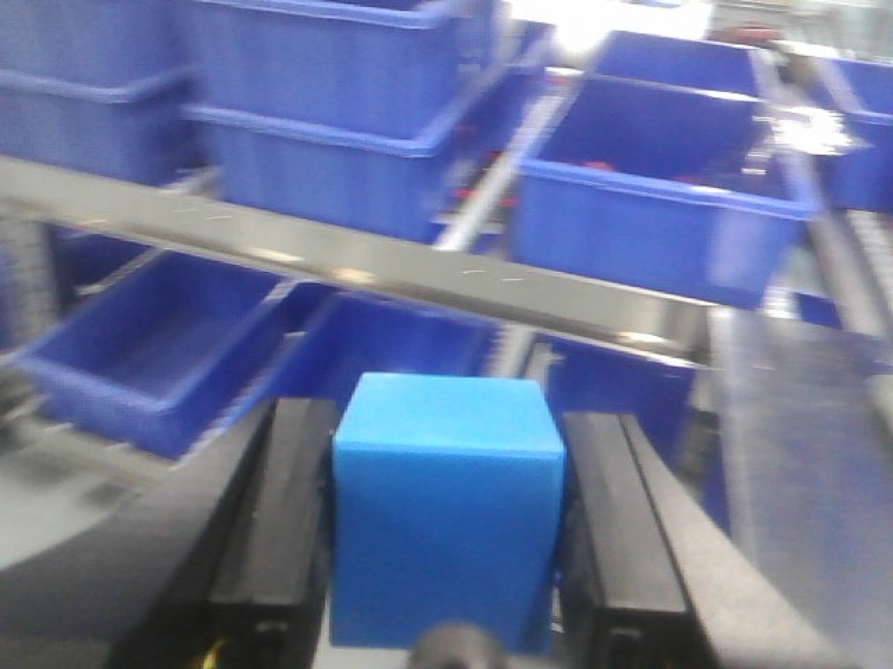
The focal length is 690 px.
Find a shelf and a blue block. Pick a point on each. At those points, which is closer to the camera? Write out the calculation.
Shelf: pixel (349, 265), depth ≈ 93.1 cm
Blue block: pixel (448, 508), depth ≈ 10.6 cm
Compare the depths: 10.6 < 93.1
Closer to the camera: blue block
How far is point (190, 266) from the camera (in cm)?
171.5
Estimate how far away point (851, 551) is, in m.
0.468
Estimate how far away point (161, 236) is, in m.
1.027
